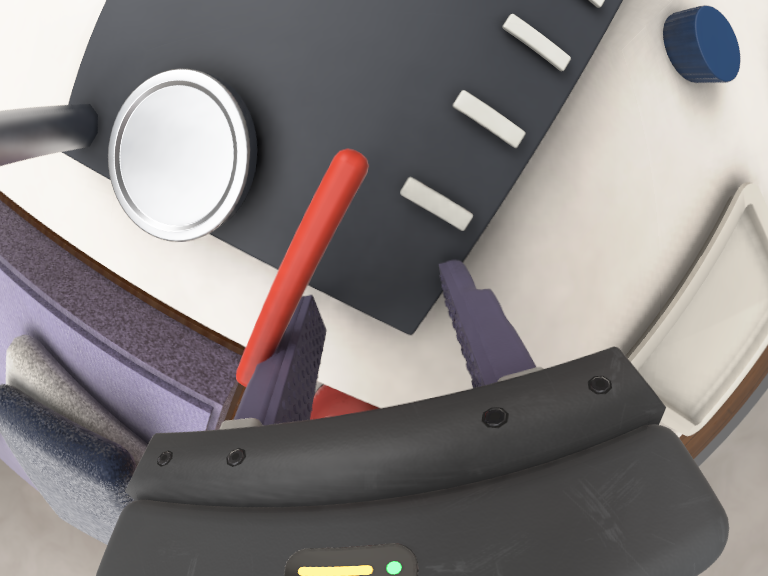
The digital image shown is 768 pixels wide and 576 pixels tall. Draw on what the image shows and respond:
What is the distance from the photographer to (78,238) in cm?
16.8

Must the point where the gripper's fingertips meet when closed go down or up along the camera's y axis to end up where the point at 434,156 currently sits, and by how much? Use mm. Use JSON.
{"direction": "up", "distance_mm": 56}

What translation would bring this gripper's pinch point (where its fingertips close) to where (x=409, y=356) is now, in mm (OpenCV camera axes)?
(16, 35, 48)

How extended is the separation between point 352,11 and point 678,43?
0.171m

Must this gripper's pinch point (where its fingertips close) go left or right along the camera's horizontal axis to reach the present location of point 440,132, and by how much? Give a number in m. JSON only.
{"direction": "right", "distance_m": 0.024}

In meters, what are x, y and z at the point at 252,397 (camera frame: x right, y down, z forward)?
(-0.039, 0.033, 0.096)

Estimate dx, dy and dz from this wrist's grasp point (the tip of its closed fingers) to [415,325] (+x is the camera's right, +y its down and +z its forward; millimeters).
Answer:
(16, 13, 10)

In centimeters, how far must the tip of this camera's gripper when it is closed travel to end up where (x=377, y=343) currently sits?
5.1

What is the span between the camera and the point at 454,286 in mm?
125

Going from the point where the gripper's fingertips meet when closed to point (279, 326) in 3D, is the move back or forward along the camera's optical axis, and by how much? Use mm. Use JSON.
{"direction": "back", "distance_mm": 46}

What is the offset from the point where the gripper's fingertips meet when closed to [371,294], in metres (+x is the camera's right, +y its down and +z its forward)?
(-0.004, -0.002, 0.003)

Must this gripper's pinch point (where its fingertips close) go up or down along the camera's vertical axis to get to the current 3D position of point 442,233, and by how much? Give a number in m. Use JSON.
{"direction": "up", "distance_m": 0.027}

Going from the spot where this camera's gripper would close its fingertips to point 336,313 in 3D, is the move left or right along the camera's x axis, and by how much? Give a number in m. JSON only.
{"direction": "left", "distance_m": 0.024}

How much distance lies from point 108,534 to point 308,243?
1288mm

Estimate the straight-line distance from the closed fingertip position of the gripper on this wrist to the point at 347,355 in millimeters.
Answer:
62

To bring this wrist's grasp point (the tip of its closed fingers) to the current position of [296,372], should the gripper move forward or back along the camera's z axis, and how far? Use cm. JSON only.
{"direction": "back", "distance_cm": 4.2}

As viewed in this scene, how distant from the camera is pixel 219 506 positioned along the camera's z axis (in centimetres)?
5.2

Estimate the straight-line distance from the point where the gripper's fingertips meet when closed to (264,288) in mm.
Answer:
70

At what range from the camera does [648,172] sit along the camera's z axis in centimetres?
15.1

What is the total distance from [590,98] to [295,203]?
0.501 feet
